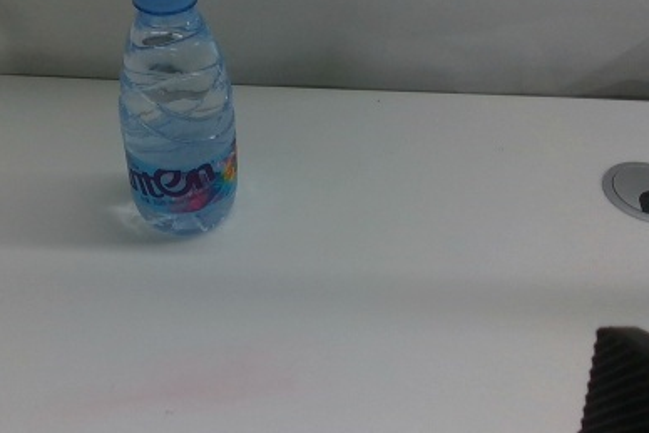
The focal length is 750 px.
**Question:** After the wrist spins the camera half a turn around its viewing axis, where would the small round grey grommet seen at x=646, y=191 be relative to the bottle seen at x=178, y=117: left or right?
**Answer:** Left.

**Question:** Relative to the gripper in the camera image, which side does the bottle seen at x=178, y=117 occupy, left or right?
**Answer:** Left.

